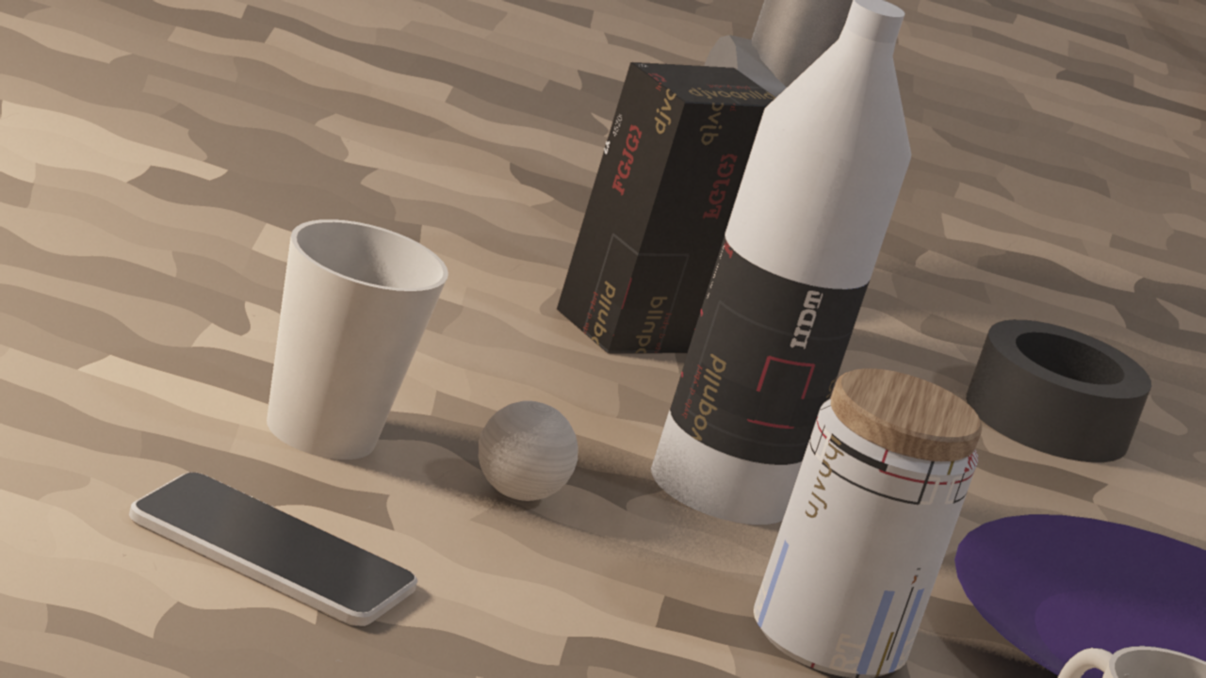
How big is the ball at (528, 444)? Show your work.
Physical span ≈ 5.6 cm
Edges: (528, 400), (528, 500)
Apparent span = 500 − 400 = 100 px
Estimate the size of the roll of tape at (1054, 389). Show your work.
Physical span ≈ 11.2 cm
Edges: (977, 362), (1138, 419)
Apparent span = √((1138 − 977)² + (419 − 362)²) = 171 px
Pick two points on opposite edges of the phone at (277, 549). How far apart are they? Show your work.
Physical span ≈ 14.7 cm
Edges: (152, 491), (395, 605)
Apparent span = √((395 − 152)² + (605 − 491)²) = 268 px
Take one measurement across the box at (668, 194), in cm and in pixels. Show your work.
Physical span ≈ 19.1 cm
Edges: (621, 353), (707, 66)
Apparent span = √((707 − 621)² + (353 − 66)²) = 300 px
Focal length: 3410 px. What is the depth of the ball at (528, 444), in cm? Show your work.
Distance from the camera = focal length × physical span ÷ apparent span = 3410 × 5.6 ÷ 100 = 191.0 cm
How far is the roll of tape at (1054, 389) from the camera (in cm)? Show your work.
Distance from the camera = focal length × physical span ÷ apparent span = 3410 × 11.2 ÷ 171 = 223.3 cm
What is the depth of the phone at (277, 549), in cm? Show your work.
Distance from the camera = focal length × physical span ÷ apparent span = 3410 × 14.7 ÷ 268 = 187.0 cm
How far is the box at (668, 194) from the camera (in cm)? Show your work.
Distance from the camera = focal length × physical span ÷ apparent span = 3410 × 19.1 ÷ 300 = 217.1 cm
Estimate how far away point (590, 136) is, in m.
2.56
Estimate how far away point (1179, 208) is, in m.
2.81
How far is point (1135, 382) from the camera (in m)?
2.26
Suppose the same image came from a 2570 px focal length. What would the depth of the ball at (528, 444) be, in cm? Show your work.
Distance from the camera = focal length × physical span ÷ apparent span = 2570 × 5.6 ÷ 100 = 143.9 cm
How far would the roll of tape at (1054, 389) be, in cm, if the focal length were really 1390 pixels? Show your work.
Distance from the camera = focal length × physical span ÷ apparent span = 1390 × 11.2 ÷ 171 = 91.0 cm
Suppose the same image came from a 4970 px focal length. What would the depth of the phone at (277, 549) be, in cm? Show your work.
Distance from the camera = focal length × physical span ÷ apparent span = 4970 × 14.7 ÷ 268 = 272.6 cm
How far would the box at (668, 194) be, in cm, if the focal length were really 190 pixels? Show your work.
Distance from the camera = focal length × physical span ÷ apparent span = 190 × 19.1 ÷ 300 = 12.1 cm
